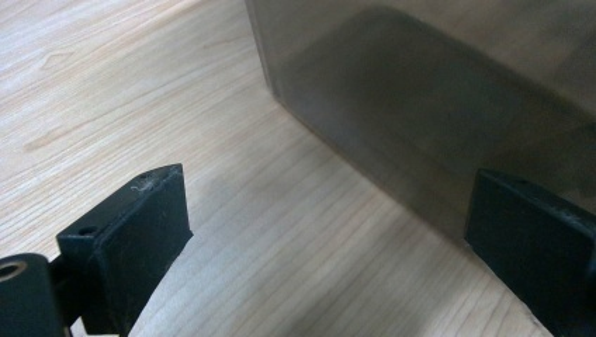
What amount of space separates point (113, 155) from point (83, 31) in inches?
4.47

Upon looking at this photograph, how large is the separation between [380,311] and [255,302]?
5.3 centimetres

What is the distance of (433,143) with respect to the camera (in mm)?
100

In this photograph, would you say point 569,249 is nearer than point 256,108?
Yes

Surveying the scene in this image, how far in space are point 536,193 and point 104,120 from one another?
20.2 centimetres

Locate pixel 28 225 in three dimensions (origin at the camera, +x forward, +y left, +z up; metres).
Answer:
(0.147, 0.130, -0.027)

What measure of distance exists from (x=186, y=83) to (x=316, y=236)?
0.409ft

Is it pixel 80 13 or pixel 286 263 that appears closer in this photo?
pixel 286 263

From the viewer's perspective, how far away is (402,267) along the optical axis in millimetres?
137

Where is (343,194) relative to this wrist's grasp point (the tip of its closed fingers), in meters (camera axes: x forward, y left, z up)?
(0.040, -0.013, -0.005)

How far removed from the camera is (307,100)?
6.10 inches

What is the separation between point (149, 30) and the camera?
0.701ft

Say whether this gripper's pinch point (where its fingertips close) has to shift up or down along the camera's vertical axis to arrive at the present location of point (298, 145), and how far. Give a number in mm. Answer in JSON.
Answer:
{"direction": "up", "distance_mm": 20}

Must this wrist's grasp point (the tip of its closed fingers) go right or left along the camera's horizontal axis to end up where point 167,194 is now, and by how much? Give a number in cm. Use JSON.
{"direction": "left", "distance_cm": 4.3}

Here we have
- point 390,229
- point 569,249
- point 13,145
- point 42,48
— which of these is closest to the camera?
point 569,249

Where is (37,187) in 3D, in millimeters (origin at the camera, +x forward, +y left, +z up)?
(156, 135, -10)

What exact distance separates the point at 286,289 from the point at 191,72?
0.473 feet

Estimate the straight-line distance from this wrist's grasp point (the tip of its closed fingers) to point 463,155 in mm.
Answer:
47

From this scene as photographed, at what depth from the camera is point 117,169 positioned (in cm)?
16.1

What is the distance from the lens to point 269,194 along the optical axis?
15.4cm

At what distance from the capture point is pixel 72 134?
0.563 ft

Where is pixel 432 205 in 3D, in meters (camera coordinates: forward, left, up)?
(0.138, -0.061, -0.017)

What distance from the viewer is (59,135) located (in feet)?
0.562

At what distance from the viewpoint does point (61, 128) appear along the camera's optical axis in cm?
17.4

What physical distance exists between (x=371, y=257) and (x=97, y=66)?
0.204 meters

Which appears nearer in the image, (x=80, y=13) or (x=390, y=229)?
(x=390, y=229)

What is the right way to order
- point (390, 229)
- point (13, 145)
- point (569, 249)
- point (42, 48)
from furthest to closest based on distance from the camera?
point (42, 48)
point (13, 145)
point (390, 229)
point (569, 249)
